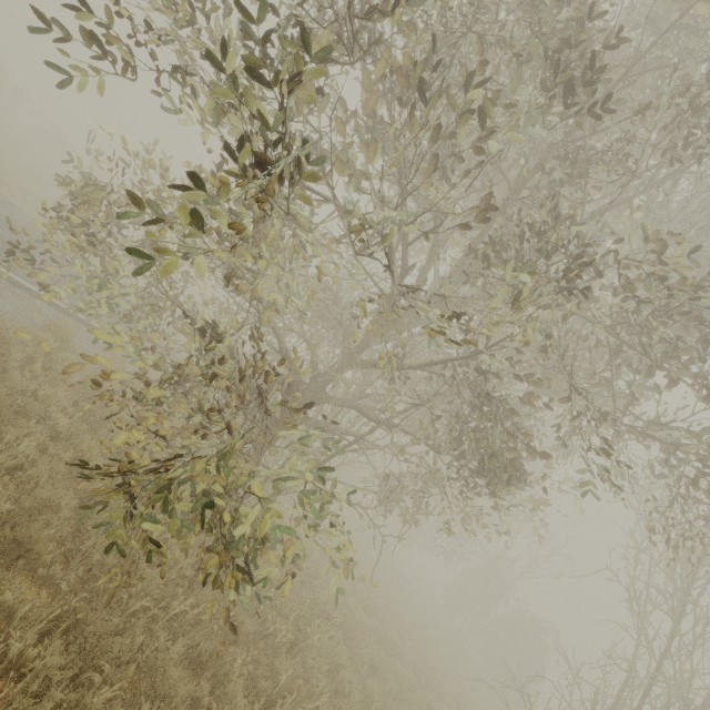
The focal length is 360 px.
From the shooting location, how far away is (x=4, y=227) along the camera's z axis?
10531 millimetres

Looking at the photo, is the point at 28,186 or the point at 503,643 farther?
the point at 503,643

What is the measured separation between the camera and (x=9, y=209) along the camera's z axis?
12188 mm

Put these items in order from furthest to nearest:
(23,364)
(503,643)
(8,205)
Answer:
1. (503,643)
2. (8,205)
3. (23,364)

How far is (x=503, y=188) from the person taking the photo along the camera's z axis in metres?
9.62

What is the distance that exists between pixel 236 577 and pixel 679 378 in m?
6.41

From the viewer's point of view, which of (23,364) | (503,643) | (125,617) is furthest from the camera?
(503,643)

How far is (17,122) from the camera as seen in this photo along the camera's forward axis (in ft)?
96.2

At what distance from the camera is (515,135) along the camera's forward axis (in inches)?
144

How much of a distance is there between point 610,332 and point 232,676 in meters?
8.20

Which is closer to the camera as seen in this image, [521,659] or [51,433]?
[51,433]

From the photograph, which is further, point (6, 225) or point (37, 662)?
point (6, 225)

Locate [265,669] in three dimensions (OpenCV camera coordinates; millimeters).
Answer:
(-1488, 5239, 5914)

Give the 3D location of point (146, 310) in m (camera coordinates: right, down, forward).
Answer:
(-4.49, -0.97, 7.66)

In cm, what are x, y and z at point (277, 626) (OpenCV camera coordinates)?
(-158, 555, 727)

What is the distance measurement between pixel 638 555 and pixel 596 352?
22.0ft

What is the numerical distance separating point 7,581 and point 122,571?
59.2 inches

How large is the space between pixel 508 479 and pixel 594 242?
11.7 feet

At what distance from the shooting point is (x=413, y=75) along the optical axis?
12.0 ft

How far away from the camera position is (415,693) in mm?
11141

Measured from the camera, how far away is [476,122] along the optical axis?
5.12 m

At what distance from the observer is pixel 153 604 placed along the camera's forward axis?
15.8 feet

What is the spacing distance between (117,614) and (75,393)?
15.6 feet
